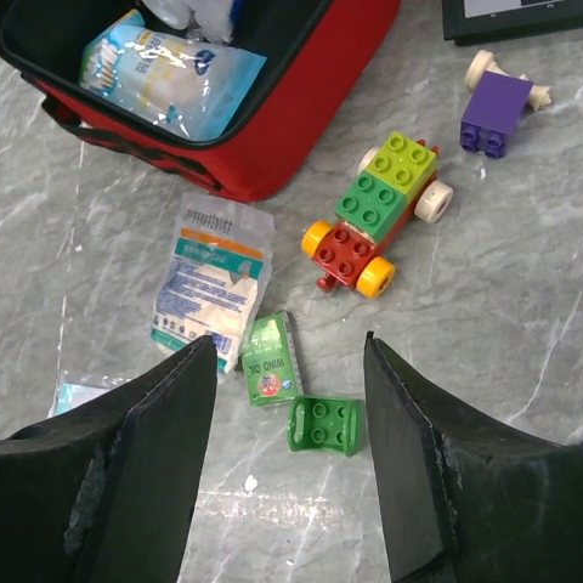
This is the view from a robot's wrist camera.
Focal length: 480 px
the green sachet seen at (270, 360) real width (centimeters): 3.9
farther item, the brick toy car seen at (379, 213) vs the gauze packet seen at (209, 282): gauze packet
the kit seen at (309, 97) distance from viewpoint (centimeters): 31.6
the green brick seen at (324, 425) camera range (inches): 12.4
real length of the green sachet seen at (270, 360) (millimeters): 58
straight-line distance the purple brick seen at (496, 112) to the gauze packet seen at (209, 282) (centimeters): 22.3
